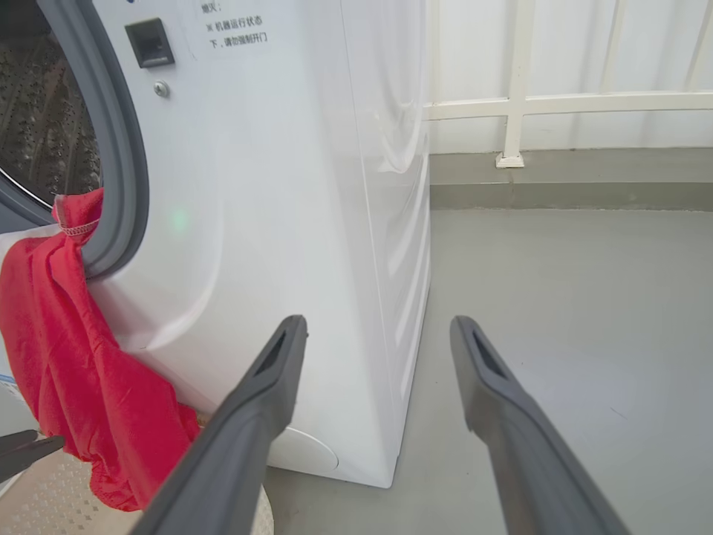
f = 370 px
The distance from the camera to the spot at pixel <228, 318> comes out to 28.6 cm.
Between the spot at pixel <698, 132> and the spot at pixel <167, 66>, the one that comes first in depth is the spot at pixel <167, 66>.
The distance from the camera to the spot at pixel <647, 212> comes out to 86.8 cm.
